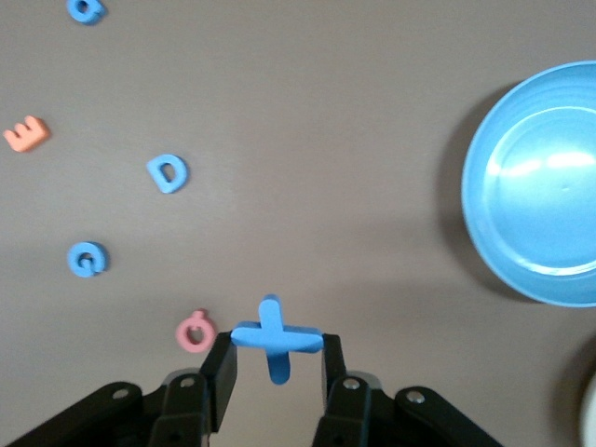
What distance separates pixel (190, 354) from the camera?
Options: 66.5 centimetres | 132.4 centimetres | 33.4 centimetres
33.4 centimetres
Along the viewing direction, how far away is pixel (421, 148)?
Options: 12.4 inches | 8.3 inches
12.4 inches
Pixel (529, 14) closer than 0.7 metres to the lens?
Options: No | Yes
Yes
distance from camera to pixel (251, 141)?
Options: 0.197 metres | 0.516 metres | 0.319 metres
0.319 metres
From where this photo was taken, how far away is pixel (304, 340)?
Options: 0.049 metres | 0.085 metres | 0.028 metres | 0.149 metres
0.149 metres
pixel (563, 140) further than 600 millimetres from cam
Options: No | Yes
No
